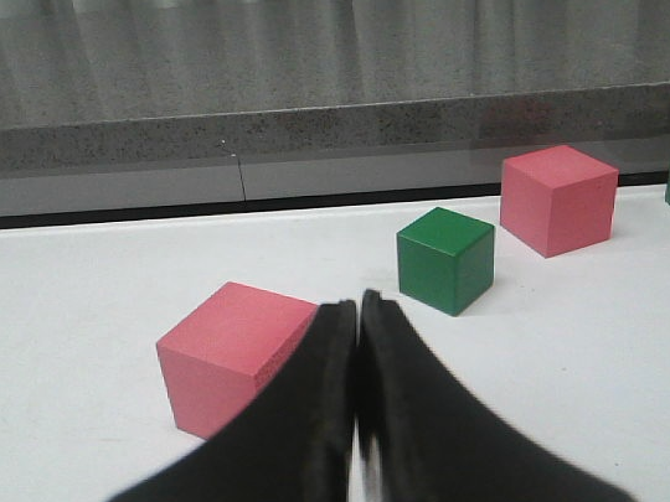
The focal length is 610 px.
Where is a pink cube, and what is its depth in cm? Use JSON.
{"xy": [235, 352], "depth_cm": 29.4}
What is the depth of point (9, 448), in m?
0.325
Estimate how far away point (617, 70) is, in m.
0.551
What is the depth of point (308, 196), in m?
0.550
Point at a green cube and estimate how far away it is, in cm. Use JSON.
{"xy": [446, 260], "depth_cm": 38.1}
